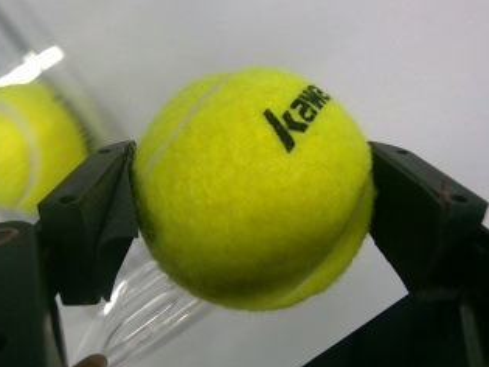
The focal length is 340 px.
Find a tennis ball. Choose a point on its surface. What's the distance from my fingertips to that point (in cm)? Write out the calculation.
Where the fingertips would meet: pixel (249, 170), depth ≈ 10.8 cm
Tennis ball: pixel (253, 185), depth ≈ 7.2 cm
Forward = object depth - fingertip depth = 7.2 - 10.8 = -3.6 cm
Right of the fingertips ≈ -0.1 cm
Down from the fingertips ≈ 0.5 cm
Straight-line distance = sqrt(forward^2 + right^2 + down^2) = sqrt((-3.6)^2 + (-0.1)^2 + 0.5^2) = 3.6 cm
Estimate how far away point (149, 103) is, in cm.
21.4
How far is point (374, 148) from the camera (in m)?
0.101
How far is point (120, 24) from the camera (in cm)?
20.5
